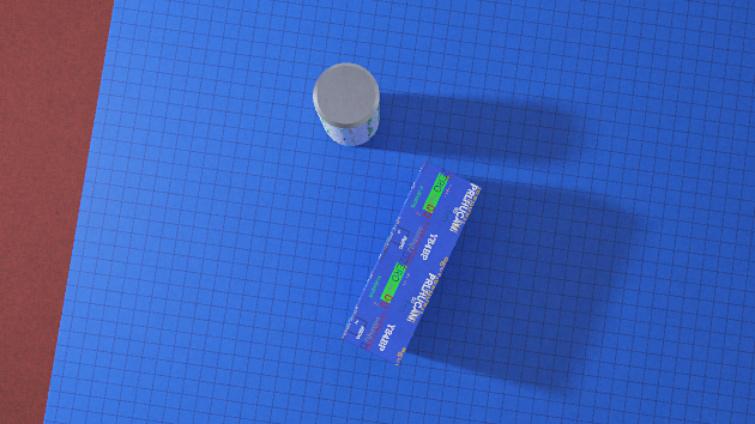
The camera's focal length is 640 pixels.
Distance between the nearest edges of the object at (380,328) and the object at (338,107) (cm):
6.8 centimetres
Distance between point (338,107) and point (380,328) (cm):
22.4 centimetres
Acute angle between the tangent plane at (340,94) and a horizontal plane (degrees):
0 deg
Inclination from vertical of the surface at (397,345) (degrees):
90 deg
